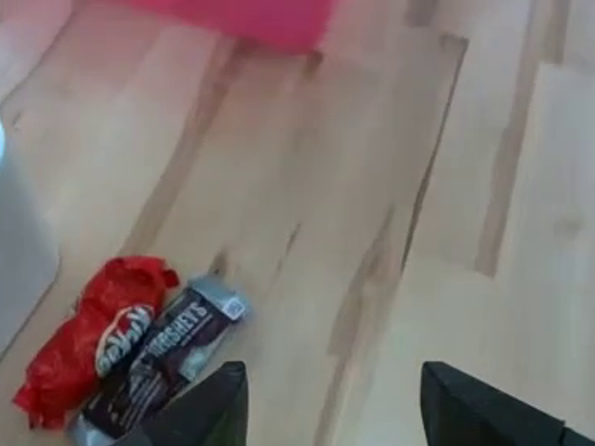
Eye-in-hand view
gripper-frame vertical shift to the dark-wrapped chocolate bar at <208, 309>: Down: 3.0 cm.
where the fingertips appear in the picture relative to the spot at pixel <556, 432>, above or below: Above.
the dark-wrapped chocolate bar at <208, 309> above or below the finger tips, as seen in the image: Above.
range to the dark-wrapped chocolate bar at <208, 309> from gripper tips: 12.8 cm.
